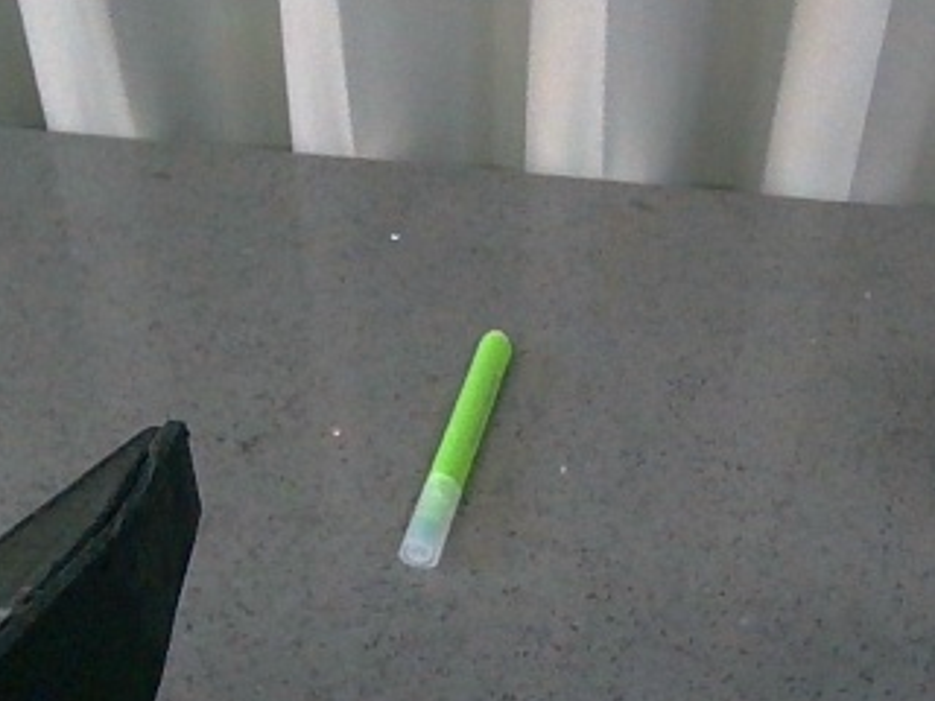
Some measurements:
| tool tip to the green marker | 35.9cm. |
